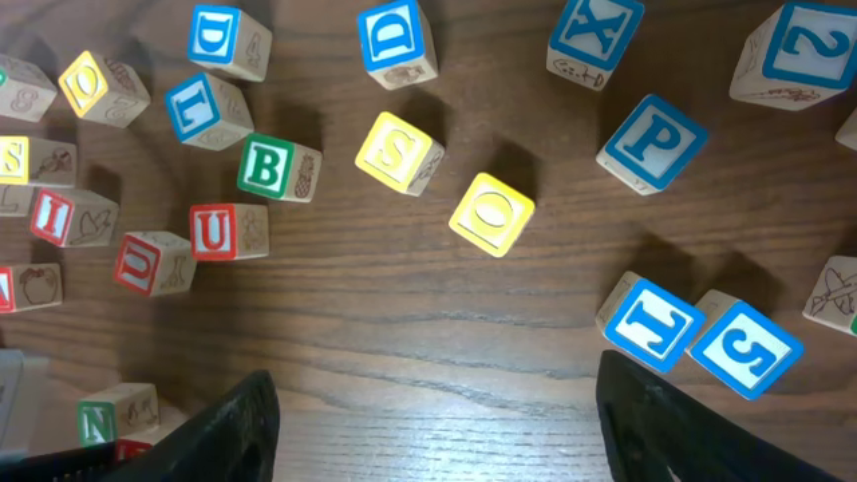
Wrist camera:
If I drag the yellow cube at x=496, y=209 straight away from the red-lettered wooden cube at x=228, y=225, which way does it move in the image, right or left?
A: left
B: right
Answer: B: right
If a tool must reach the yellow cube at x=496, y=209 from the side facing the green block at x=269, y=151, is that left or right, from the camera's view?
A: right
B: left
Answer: B: left
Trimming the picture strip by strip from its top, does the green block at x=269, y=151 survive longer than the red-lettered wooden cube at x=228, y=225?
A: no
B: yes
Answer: A: no
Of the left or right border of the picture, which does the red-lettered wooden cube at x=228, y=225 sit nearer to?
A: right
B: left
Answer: B: left
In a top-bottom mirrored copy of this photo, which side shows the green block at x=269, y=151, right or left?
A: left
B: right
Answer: A: left
